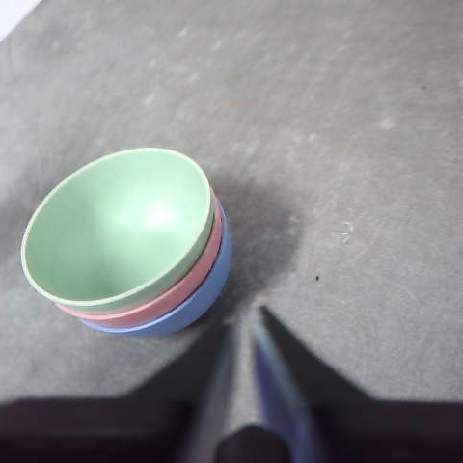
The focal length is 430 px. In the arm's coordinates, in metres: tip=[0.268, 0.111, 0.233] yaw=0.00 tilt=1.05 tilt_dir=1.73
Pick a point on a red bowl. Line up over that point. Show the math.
Red bowl: pixel (182, 290)
Going straight down, the gripper lands at: (323, 454)
Error right in the picture ≈ -0.082 m
Error up in the picture ≈ 0.093 m
Picture right, in the arm's axes = (cos(yaw), sin(yaw)) = (cos(0.00), sin(0.00)) = (1.000, 0.000)
Picture up, in the arm's axes = (-sin(yaw), cos(yaw)) = (0.000, 1.000)
Move = error right * picture right + error up * picture up = -0.082 * (1.000, 0.000) + 0.093 * (0.000, 1.000) = (-0.082, 0.093) m
New position = tip + move = (0.268, 0.111) + (-0.082, 0.093) = (0.186, 0.204) m
Length of the move = sqrt((-0.082)^2 + 0.093^2) = 0.124 m
Lined up before moving (within 0.02 m)? 0.124 >= 0.02, so no
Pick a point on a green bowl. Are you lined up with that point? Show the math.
Green bowl: pixel (115, 222)
Going straight down, the gripper lands at: (323, 454)
Error right in the picture ≈ -0.169 m
Error up in the picture ≈ 0.190 m
Picture right, in the arm's axes = (cos(yaw), sin(yaw)) = (cos(0.00), sin(0.00)) = (1.000, 0.000)
Picture up, in the arm's axes = (-sin(yaw), cos(yaw)) = (0.000, 1.000)
Move = error right * picture right + error up * picture up = -0.169 * (1.000, 0.000) + 0.190 * (0.000, 1.000) = (-0.169, 0.190) m
New position = tip + move = (0.268, 0.111) + (-0.169, 0.190) = (0.099, 0.301) m
Length of the move = sqrt((-0.169)^2 + 0.190^2) = 0.254 m
Lined up (within 0.02 m)? 0.254 >= 0.02, so no
